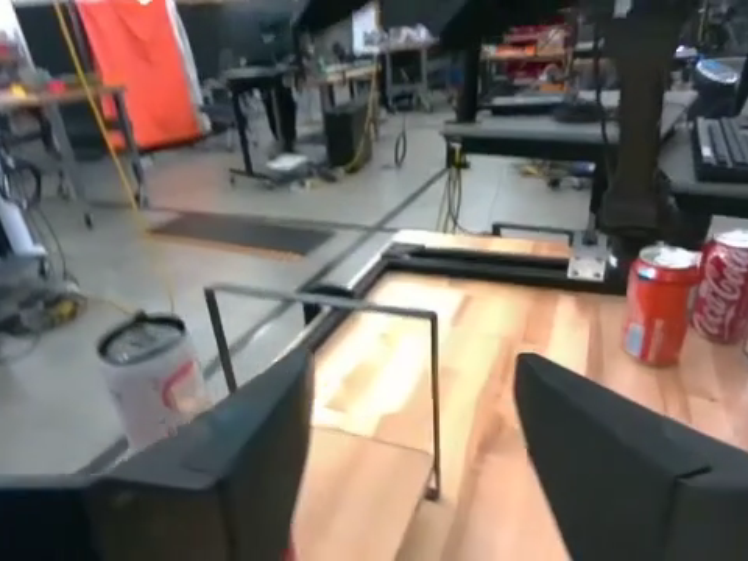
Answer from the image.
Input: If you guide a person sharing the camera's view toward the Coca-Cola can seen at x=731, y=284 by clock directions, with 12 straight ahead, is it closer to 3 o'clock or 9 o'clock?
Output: 3 o'clock
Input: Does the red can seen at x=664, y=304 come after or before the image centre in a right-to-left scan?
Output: before
